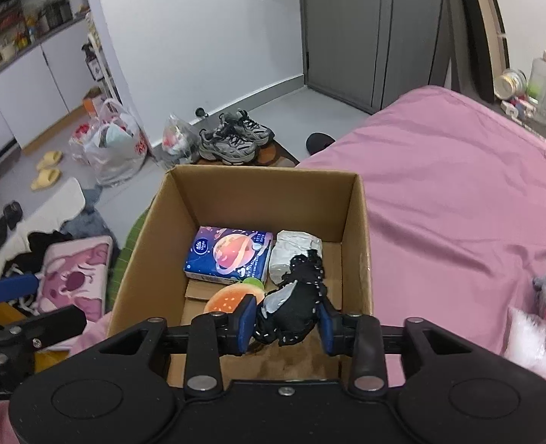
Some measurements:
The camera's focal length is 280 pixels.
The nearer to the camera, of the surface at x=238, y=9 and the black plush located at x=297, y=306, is the black plush located at x=297, y=306.
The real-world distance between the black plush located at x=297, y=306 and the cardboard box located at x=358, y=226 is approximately 83 mm.
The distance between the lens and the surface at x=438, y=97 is 427 mm.
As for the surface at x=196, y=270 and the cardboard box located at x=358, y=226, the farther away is the surface at x=196, y=270.
